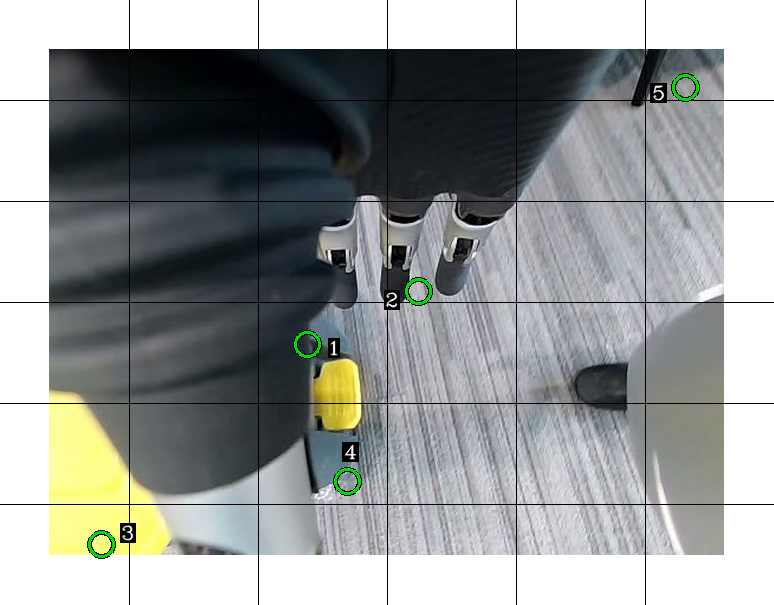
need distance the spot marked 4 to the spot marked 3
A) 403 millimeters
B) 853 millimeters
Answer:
A
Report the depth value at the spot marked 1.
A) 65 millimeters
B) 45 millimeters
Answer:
A
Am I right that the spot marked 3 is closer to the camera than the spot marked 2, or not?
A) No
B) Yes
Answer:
B
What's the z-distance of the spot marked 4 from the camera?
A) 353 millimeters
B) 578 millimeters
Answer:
B
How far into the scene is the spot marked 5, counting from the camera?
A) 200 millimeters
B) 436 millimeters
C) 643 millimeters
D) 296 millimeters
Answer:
C
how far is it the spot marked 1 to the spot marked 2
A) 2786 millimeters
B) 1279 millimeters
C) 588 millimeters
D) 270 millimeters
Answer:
C
